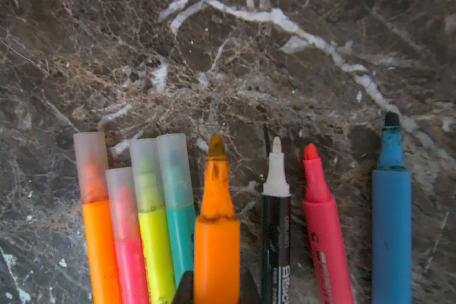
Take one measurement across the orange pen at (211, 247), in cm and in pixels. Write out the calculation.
Physical span ≈ 1.4 cm
Edge pixels: (195, 247), (239, 247)
Apparent span = 239 - 195 = 44 px
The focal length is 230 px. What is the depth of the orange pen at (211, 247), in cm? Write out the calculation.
Distance = focal length × physical span / apparent span = 230 × 1.4 / 44 = 7.3 cm
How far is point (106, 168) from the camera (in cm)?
12.9
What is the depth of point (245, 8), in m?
0.12
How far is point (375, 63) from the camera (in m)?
0.12
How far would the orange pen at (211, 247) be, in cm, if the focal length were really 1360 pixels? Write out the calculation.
Distance = focal length × physical span / apparent span = 1360 × 1.4 / 44 = 43.3 cm
